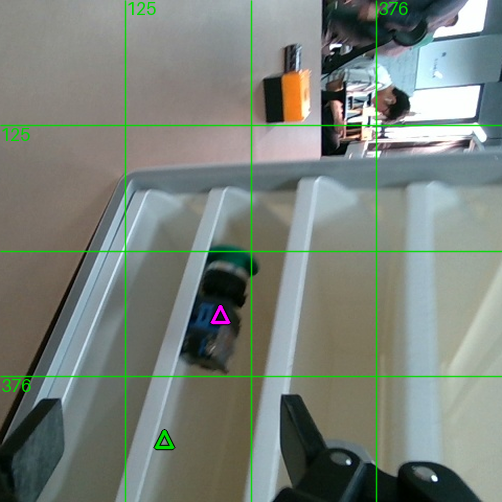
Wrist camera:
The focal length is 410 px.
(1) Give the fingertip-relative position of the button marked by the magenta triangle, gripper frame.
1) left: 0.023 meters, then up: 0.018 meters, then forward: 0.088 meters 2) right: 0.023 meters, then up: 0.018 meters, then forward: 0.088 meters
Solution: 2) right: 0.023 meters, then up: 0.018 meters, then forward: 0.088 meters
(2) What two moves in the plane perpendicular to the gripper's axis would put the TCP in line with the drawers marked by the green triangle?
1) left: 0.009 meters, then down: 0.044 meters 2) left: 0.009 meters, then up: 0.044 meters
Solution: 1) left: 0.009 meters, then down: 0.044 meters
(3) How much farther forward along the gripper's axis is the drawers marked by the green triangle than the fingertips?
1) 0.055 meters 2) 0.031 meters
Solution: 1) 0.055 meters
